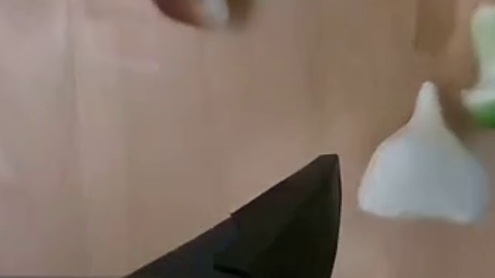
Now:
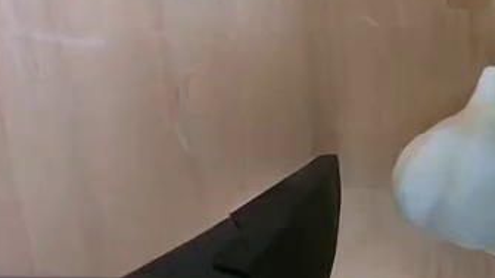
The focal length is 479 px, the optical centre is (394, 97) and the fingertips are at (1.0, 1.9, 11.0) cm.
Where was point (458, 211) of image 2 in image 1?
[410, 198]
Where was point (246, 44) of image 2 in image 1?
[265, 73]
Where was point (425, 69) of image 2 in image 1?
[395, 95]
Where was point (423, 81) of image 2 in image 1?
[393, 104]
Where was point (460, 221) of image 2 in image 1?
[410, 199]
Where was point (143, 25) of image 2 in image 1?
[189, 55]
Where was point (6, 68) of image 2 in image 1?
[85, 83]
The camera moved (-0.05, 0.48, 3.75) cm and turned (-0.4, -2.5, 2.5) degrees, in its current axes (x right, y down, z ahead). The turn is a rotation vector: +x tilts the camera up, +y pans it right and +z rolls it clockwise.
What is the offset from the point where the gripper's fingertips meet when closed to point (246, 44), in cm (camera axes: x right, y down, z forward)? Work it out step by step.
Match in image 1: (265, 73)
Lens distortion: small
With the camera's turn undone = (265, 73) rotated by (0.4, 2.5, -2.5) degrees = (286, 75)
Shift in x = 286 - 246 = 40 px
Pixels from centre = 286 - 394 = -108 px
Depth = (focal length × move right - pixels from centre × move ahead) / shift = (479 × (-0.05) - (-108) × 3.75) / 40 = (-23.95 - (-405)) / 40 = 381.05 / 40 = 9.5 cm
Right of the camera = (x - centre x) × depth / focal length = (246 - 394) × 9.5 / 479 = -2.9 cm
Down from the camera = (y - centre y) × depth / focal length = (44 - 97) × 9.5 / 479 = -1.1 cm
From the fingertips = (right, down, depth) - fingertips = (-2.9, -1.1, 9.5) - (1.0, 1.9, 11.0) = (-3.9, -3.0, -1.5) cm
Would the fingertips close on that exact spot? no
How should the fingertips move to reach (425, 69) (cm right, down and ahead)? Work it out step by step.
Match in image 1: (395, 95)
Lens distortion: small
With the camera's turn undone = (395, 95) rotated by (0.4, 2.5, -2.5) degrees = (416, 91)
Shift in y = 91 - 69 = 22 px
Pixels from centre = 91 - 97 = -6 px
Depth = (focal length × move down - pixels from centre × move ahead) / shift = (479 × 0.48 - (-6) × 3.75) / 22 = (229.92 - (-22.5)) / 22 = 252.42 / 22 = 11.5 cm
Right of the camera = (x - centre x) × depth / focal length = (425 - 394) × 11.5 / 479 = 0.7 cm
Down from the camera = (y - centre y) × depth / focal length = (69 - 97) × 11.5 / 479 = -0.7 cm
From the fingertips = (right, down, depth) - fingertips = (0.7, -0.7, 11.5) - (1.0, 1.9, 11.0) = (-0.3, -2.6, 0.5) cm
Would the fingertips close on that exact spot? no
